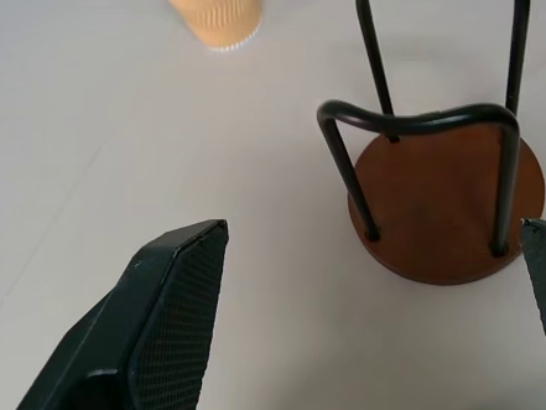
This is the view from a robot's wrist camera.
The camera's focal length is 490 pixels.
[request] So how far away from us is point (368, 265) in this picture, in mm? A rough figure will do.
[reply] The estimated depth of point (368, 265) from the camera is 258 mm.
[request] Quick check: how far is point (419, 226) from point (263, 50), in mm? A rough figure will do.
[reply] As the crow flies, point (419, 226) to point (263, 50) is 190 mm.
[request] What depth does the camera see point (146, 275) at, in mm? A rough figure will do.
[reply] The camera is separated from point (146, 275) by 75 mm.
[request] Identify the one closer to the camera: point (263, 50) or point (419, 226).
[reply] Of point (263, 50) and point (419, 226), the shallower in depth is point (419, 226).
